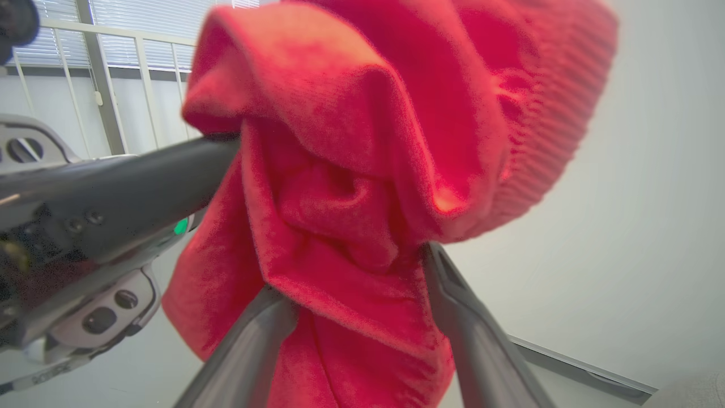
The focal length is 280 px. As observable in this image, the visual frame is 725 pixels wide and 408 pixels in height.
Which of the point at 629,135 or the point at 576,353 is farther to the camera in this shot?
the point at 576,353

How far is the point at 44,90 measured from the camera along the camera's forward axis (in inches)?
34.49

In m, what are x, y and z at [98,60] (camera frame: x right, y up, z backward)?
(-1.009, 0.557, -1.054)

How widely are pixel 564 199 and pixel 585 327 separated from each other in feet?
0.995

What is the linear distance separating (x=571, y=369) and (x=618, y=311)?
0.196 m

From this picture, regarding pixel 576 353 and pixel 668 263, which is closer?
pixel 668 263

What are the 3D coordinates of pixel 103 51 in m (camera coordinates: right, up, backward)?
(-1.003, 0.603, -1.072)

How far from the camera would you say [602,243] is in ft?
1.822

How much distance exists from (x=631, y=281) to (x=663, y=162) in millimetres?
244

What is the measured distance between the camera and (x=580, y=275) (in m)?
0.594

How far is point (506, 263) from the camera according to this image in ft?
2.221

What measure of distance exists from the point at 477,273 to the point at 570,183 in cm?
30.0

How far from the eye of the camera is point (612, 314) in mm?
579

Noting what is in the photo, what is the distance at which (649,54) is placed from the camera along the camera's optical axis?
17.36 inches

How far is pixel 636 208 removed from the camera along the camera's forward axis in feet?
1.673

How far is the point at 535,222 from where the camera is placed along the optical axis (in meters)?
0.616

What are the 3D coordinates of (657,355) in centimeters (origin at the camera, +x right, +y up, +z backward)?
(62.9, -31.7, -54.7)

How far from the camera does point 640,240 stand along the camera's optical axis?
0.519 metres

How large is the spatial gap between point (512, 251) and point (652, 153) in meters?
0.319

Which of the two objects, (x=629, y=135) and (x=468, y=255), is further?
(x=468, y=255)

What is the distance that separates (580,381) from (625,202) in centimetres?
44.5
